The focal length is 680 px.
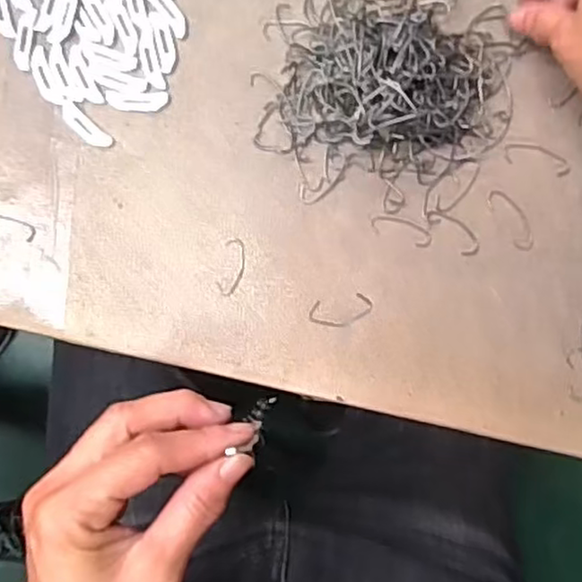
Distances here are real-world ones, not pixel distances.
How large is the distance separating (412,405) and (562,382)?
0.288ft

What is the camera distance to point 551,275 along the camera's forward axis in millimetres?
390

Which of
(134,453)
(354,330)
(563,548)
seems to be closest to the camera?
(134,453)

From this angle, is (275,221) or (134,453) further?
(275,221)

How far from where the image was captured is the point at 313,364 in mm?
390

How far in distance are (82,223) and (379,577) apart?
28.3cm

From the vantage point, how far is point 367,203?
0.395 m

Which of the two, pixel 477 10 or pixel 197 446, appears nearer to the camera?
pixel 197 446

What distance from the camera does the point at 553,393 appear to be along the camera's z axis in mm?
385

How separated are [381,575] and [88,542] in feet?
0.755

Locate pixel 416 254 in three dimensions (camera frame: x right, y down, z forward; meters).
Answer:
(0.073, -0.021, 0.393)

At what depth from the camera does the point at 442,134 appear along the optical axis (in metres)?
0.386

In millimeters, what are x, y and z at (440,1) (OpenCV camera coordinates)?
(87, -169, 398)

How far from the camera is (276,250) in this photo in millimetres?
396

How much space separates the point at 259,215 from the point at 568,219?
0.589ft

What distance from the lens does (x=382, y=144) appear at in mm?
392

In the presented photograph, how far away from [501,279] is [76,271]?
247 mm

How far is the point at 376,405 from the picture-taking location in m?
0.386

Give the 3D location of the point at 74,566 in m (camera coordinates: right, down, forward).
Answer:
(-0.081, 0.103, 0.252)

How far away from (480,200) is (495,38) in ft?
0.314

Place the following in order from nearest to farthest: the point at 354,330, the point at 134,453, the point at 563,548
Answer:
the point at 134,453
the point at 354,330
the point at 563,548

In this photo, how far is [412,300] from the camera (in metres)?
0.390

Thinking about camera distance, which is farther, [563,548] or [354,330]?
[563,548]
